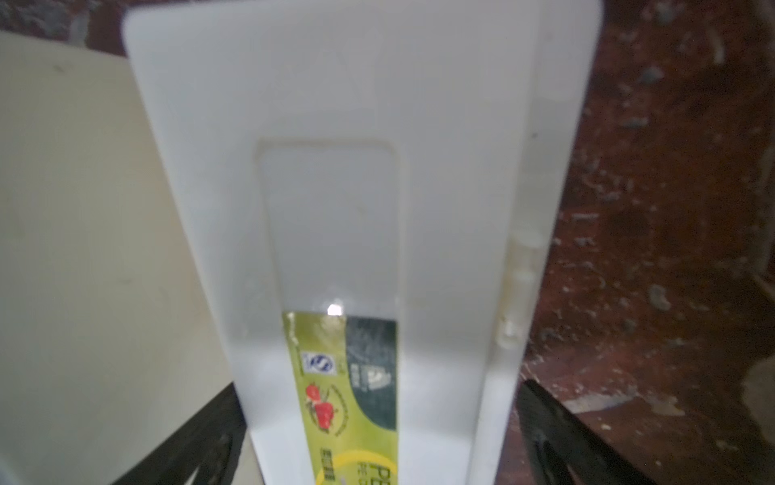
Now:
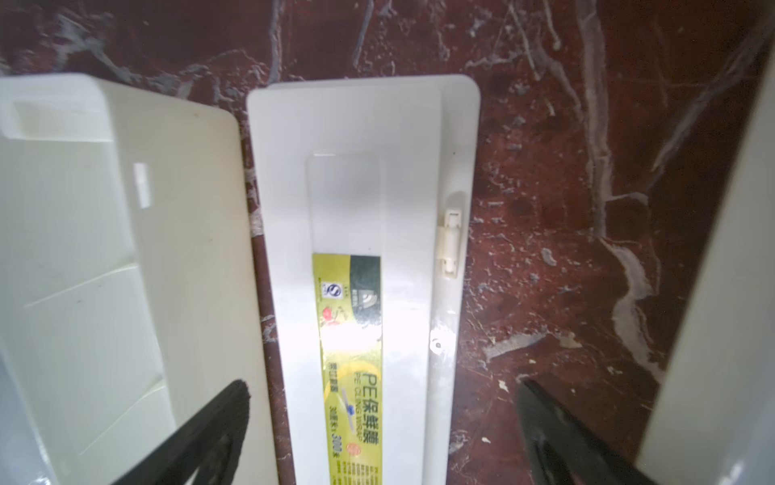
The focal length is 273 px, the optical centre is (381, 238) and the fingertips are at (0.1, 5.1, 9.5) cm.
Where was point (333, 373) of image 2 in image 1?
[327, 460]
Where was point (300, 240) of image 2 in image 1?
[260, 289]
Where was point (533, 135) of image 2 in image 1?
[672, 101]
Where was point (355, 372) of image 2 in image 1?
[359, 462]
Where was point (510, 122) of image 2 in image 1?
[633, 78]
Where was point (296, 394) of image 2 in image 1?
[277, 479]
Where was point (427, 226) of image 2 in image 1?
[489, 270]
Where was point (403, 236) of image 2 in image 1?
[442, 284]
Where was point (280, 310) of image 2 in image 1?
[240, 382]
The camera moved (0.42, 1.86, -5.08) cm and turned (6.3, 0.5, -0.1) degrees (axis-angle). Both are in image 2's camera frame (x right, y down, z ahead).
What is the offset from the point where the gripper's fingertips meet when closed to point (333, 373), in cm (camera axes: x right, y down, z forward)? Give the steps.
Match in image 1: (327, 460)
Lens distortion: small
Corrected for the turn = (327, 460) rotated by (-6.3, -0.5, 0.1) degrees = (318, 515)
Shift in y = 515 - 373 = 142 px
Pixels from centre = 515 - 238 = 277 px
Depth = (focal length * move down - pixels from centre * move ahead) / shift = (273 * 1.86 - 277 * (-5.08)) / 142 = (507.78 - (-1407.16)) / 142 = 1914.94 / 142 = 13.5 cm
Right of the camera ~ -2.4 cm
Down from the camera ~ 6.2 cm
Offset = (right, down, depth) - fingertips = (-2.4, 6.2, 13.5) - (0.1, 5.1, 9.5) = (-2.5, 1.1, 4.0) cm
If I closed now, would that point be between the fingertips? no
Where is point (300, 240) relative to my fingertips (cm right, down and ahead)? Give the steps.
Match in image 1: (260, 289)
Lens distortion: small
Corrected for the turn = (260, 289) rotated by (-6.3, -0.5, 0.1) degrees = (254, 321)
Shift in y = 321 - 240 = 81 px
Pixels from centre = 321 - 238 = 83 px
Depth = (focal length * move down - pixels from centre * move ahead) / shift = (273 * 1.86 - 83 * (-5.08)) / 81 = (507.78 - (-421.64)) / 81 = 929.42 / 81 = 11.5 cm
Right of the camera = (x - centre x) * depth / focal length = (300 - 381) * 11.5 / 273 = -3.4 cm
Down from the camera = (y - centre y) * depth / focal length = (240 - 238) * 11.5 / 273 = 0.1 cm
Offset = (right, down, depth) - fingertips = (-3.4, 0.1, 11.5) - (0.1, 5.1, 9.5) = (-3.5, -5.0, 2.0) cm
If I closed now, would that point be between the fingertips? no
